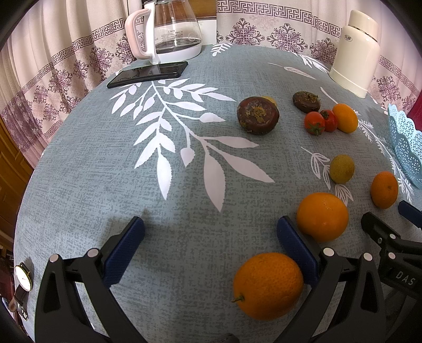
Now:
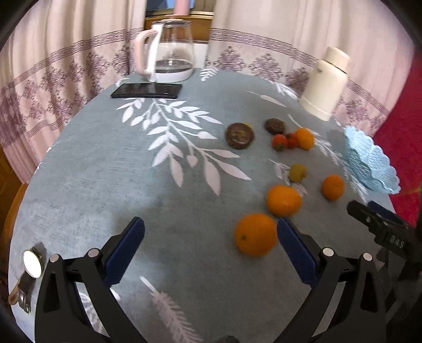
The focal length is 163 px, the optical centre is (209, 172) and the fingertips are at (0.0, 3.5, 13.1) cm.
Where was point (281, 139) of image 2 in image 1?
[316, 118]
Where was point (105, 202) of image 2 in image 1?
[78, 218]
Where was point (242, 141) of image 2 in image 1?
[261, 123]
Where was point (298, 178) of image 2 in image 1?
[342, 176]
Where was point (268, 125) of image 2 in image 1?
[296, 99]
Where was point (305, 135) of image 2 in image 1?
[345, 113]
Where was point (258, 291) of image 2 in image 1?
out of view
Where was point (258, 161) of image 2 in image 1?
[285, 151]
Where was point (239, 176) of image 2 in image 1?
[256, 176]
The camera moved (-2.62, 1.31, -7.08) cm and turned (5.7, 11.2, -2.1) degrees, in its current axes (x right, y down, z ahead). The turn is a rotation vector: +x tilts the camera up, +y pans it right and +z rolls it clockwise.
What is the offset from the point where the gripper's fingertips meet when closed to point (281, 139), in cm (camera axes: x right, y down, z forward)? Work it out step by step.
Same point in image 1: (316, 118)
Lens distortion: too large to triangulate
Depth ≈ 24.5 cm
Right of the camera ≈ 11.9 cm
Down from the camera ≈ -5.5 cm
Offset = (right, down, depth) − fingertips = (11.9, -5.5, 24.5) − (0.0, 3.5, 13.1) = (11.9, -9.0, 11.4) cm
Would the fingertips close on that exact spot? no
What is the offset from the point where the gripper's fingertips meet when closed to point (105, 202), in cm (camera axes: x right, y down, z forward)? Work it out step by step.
Same point in image 1: (78, 218)
Lens distortion: too large to triangulate
Depth ≈ 15.1 cm
Right of the camera ≈ -11.4 cm
Down from the camera ≈ 3.3 cm
Offset = (right, down, depth) − fingertips = (-11.4, 3.3, 15.1) − (0.0, 3.5, 13.1) = (-11.4, -0.2, 2.0) cm
Would the fingertips close on that exact spot? no
